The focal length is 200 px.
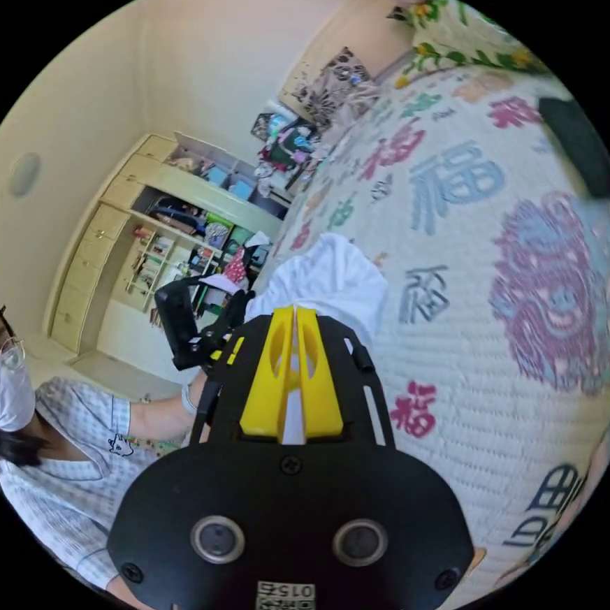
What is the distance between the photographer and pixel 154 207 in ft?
6.466

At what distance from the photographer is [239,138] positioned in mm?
1767

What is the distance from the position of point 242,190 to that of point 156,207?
123.6 centimetres

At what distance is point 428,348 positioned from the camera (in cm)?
14.9

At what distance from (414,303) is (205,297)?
8.481ft

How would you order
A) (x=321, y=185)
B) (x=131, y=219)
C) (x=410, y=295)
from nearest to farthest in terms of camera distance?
(x=410, y=295)
(x=321, y=185)
(x=131, y=219)

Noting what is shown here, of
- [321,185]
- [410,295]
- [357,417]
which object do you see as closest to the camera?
[357,417]

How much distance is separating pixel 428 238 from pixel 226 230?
8.411 feet

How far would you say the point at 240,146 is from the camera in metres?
1.879

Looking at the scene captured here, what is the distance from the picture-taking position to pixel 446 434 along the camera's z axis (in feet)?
0.335

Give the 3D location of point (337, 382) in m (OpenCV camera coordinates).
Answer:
(0.013, 0.030, 0.073)

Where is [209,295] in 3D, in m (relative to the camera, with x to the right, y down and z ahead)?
(-1.242, -0.129, 2.390)

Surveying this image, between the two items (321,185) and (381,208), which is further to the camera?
(321,185)

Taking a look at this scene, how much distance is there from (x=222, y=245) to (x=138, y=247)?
1346 mm

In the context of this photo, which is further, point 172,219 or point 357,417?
point 172,219

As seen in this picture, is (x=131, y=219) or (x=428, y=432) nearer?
(x=428, y=432)

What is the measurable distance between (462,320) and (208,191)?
286.5 centimetres

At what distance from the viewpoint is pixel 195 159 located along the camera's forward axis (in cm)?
208.6

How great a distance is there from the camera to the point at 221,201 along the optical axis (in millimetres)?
2229

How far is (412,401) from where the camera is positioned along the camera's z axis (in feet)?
0.458

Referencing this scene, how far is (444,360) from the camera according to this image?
0.435 ft

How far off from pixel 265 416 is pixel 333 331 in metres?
0.054

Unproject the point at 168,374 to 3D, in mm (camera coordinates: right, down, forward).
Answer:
(-2057, 1041, 2399)
